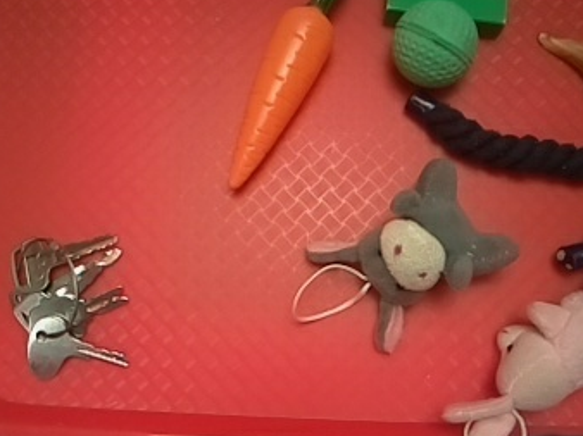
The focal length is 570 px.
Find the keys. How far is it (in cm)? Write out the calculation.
Position in the image: (61, 305)
Endpoints: (68, 244), (71, 360)
Size in pixels = sqrt((71 - 68)**2 + (360 - 244)**2) = 116 px
True size ~ 6.1 cm
Depth = focal length * true size / size in pixels = 570 * 6.1 / 116 = 30.0 cm
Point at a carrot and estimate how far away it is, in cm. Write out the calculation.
Position in the image: (285, 78)
Endpoints: (262, 58), (315, 85)
Size in pixels = sqrt((315 - 262)**2 + (85 - 58)**2) = 59 px
True size ~ 3.1 cm
Depth = focal length * true size / size in pixels = 570 * 3.1 / 59 = 29.9 cm
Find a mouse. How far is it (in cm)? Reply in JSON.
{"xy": [409, 255], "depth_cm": 26.8}
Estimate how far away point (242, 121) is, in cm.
30.5
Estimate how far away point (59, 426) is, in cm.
28.5
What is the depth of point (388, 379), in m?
0.29
